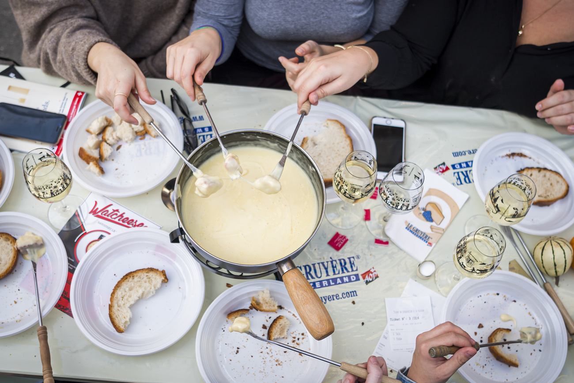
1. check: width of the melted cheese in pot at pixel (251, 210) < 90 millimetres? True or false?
false
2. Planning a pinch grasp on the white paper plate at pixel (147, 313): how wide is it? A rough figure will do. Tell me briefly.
219 millimetres wide.
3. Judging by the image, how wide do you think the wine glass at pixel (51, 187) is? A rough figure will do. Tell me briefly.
roughly 69 millimetres
